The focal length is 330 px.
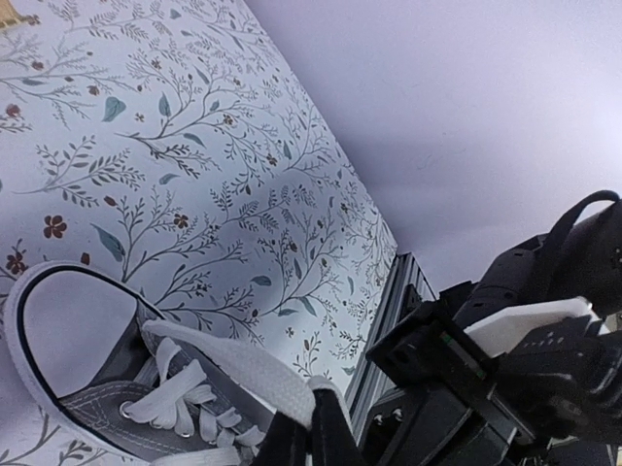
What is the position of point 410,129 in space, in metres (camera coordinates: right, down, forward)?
(0.201, -0.195, 0.613)

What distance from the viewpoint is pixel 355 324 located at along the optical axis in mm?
400

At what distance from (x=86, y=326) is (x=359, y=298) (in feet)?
1.17

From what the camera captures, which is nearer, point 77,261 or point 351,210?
point 77,261

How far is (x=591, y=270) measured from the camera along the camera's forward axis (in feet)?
0.40

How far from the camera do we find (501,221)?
2.031 feet

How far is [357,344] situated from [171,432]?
11.40 inches

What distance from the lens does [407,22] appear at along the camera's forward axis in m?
0.53

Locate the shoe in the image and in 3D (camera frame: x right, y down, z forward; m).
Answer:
(108, 392), at (-0.090, 0.074, 0.118)

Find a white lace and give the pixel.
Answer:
(233,364)

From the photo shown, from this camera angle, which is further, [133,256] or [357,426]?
[357,426]

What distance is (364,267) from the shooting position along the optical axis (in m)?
0.49

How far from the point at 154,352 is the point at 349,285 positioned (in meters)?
0.31

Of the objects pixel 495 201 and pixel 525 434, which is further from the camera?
pixel 495 201

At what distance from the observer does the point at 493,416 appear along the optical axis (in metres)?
0.11

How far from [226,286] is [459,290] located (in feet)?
1.24

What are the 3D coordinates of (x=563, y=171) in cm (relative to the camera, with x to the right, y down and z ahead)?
(51.5, -11.6, 52.8)

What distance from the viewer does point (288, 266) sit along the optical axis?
342 mm

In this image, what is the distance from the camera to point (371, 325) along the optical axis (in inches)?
17.09
